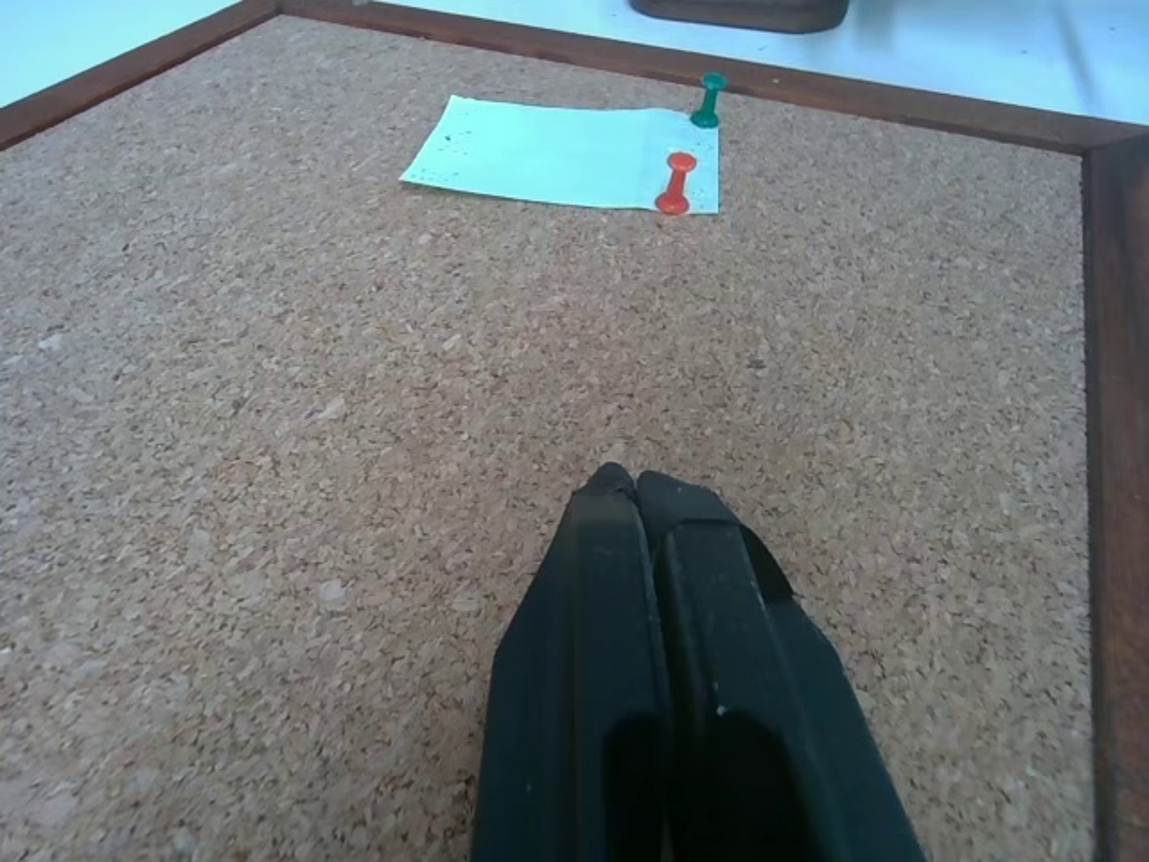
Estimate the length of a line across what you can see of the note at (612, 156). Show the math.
Real size ≈ 7.6 cm
Edges: (424, 145), (716, 163)
Size in the image = sqrt((716 - 424)^2 + (163 - 145)^2) = 293 px
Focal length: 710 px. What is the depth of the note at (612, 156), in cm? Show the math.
Distance = focal length * real size / size in the image = 710 * 7.6 / 293 = 18.4 cm
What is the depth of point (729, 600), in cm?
6.8
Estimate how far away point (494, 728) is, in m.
0.06
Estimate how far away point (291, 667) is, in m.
0.09
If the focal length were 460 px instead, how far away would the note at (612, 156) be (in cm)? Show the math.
Distance = focal length * real size / size in the image = 460 * 7.6 / 293 = 11.9 cm
